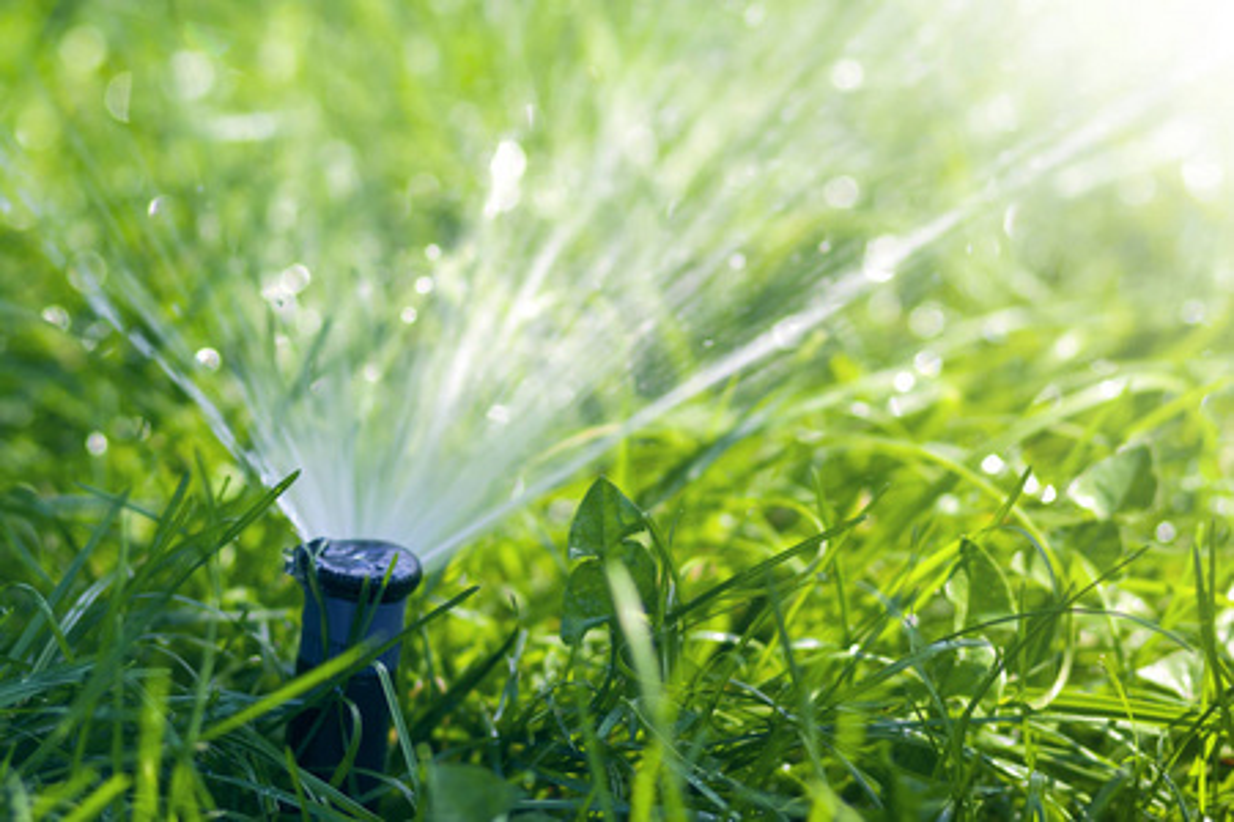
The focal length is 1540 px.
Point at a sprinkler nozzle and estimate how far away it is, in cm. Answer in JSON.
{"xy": [330, 631], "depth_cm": 36.1}
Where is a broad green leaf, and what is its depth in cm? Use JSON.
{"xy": [599, 595], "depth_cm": 37.2}
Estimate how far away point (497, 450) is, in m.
0.447
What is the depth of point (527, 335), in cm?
49.7
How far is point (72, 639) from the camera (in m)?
0.381
